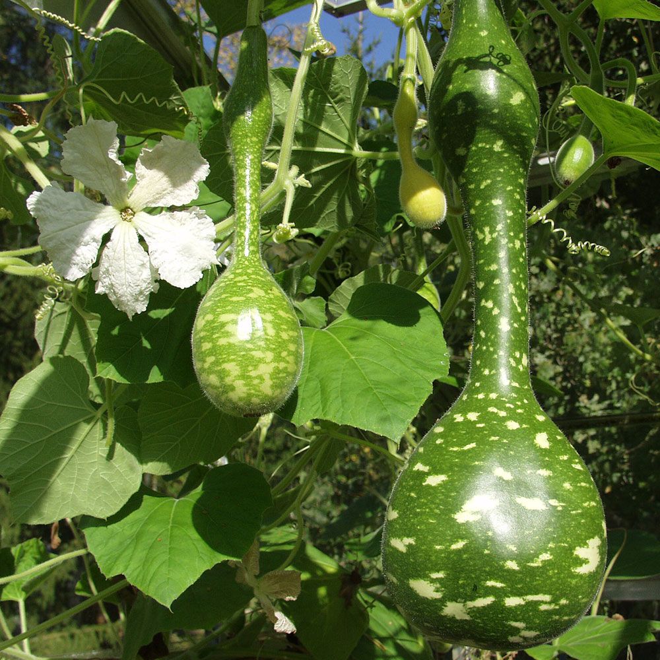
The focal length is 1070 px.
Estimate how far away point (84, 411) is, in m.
0.73
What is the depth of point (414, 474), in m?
0.54
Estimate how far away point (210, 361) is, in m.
0.53
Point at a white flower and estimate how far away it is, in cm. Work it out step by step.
Position in the image: (126, 216)
Edges: (63, 165), (201, 276)
Size in the image = √((201 - 63)² + (276 - 165)²) = 177 px
True size ≈ 10.2 cm
Depth = focal length × true size / size in the image = 1070 × 10.2 / 177 = 61.7 cm
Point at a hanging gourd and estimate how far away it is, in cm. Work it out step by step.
Position in the image: (247, 289)
Edges: (245, 413), (250, 25)
Size in the image = √((250 - 245)² + (413 - 25)²) = 388 px
True size ≈ 19.5 cm
Depth = focal length × true size / size in the image = 1070 × 19.5 / 388 = 53.8 cm
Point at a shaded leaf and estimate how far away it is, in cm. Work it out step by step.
Position in the image: (180, 532)
Edges: (98, 565), (270, 495)
Size in the image = √((270 - 98)² + (565 - 495)²) = 186 px
True size ≈ 12.0 cm
Depth = focal length × true size / size in the image = 1070 × 12.0 / 186 = 69.0 cm
